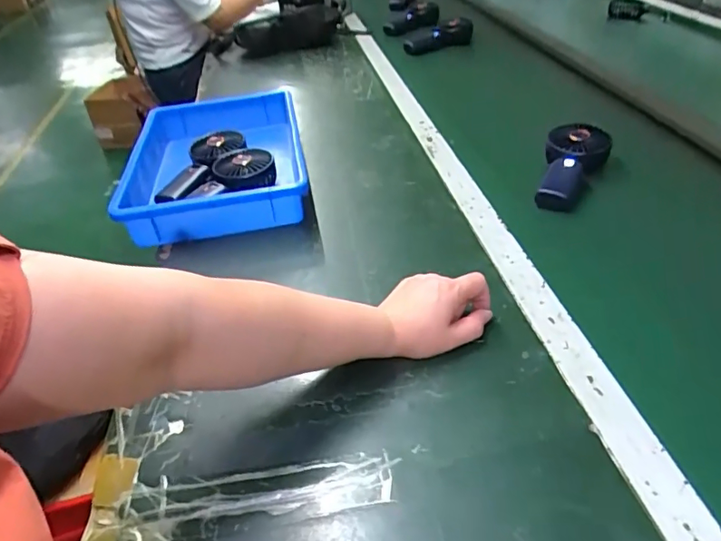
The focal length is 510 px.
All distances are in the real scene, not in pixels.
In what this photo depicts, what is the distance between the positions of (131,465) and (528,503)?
1.016 feet

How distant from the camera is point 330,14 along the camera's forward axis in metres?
1.389

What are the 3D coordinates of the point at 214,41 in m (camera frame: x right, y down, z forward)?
(-0.452, -0.709, 1.595)

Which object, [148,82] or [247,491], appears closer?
[247,491]

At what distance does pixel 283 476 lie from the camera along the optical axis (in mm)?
397

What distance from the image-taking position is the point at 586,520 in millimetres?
343

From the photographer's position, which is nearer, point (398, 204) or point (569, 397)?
point (569, 397)

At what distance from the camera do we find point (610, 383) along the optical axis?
0.452m

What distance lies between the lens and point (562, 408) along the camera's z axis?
429 mm

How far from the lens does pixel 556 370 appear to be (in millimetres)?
462

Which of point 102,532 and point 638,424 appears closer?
point 102,532

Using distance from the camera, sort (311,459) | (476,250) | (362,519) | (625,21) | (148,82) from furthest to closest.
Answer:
(148,82) > (625,21) > (476,250) > (311,459) > (362,519)

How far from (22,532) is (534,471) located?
1.046ft

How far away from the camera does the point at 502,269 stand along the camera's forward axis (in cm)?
58.8

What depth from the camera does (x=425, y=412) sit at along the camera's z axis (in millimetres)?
440

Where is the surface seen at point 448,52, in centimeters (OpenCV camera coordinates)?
(22.0, -54.6, 129.0)

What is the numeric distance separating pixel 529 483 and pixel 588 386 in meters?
0.120

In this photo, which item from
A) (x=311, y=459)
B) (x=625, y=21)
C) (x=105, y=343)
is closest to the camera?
(x=105, y=343)

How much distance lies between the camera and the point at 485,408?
0.438m

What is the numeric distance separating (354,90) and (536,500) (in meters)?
0.949

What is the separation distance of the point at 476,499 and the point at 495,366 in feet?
0.436

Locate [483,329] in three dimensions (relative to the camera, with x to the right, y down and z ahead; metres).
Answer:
(0.120, 0.058, 0.502)

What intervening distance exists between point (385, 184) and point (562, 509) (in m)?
0.502
